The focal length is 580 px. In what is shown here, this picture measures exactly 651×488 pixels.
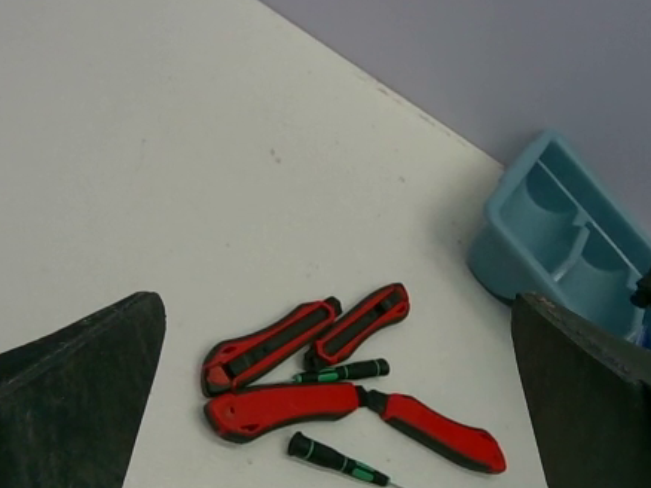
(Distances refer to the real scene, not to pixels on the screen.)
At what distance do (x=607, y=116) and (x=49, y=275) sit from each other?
0.73 meters

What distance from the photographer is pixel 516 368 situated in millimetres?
664

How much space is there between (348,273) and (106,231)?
236mm

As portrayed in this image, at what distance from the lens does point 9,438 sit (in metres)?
0.09

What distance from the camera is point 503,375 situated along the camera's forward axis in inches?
25.47

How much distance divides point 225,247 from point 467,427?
0.941ft

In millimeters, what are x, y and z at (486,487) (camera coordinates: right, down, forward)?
(157, 236, 555)

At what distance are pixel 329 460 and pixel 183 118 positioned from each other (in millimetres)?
349

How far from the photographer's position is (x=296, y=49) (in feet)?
2.42

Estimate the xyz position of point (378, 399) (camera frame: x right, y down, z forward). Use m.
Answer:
(0.049, 0.142, 0.528)

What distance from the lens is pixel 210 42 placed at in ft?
2.15

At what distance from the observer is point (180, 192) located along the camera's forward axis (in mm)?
534

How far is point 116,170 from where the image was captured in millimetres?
510

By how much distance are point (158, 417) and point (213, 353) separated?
6.2 centimetres

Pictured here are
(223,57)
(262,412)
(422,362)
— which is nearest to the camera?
(262,412)

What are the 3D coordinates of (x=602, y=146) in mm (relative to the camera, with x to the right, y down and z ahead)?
(409, -144, 830)

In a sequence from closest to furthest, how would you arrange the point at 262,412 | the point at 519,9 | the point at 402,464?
the point at 262,412, the point at 402,464, the point at 519,9

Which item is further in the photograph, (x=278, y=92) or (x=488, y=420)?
(x=278, y=92)

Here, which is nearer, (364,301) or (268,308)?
(268,308)

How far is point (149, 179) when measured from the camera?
52.3 centimetres

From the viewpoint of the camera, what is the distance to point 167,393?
43.7 centimetres

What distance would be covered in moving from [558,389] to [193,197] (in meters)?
0.46

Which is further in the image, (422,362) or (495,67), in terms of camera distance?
(495,67)
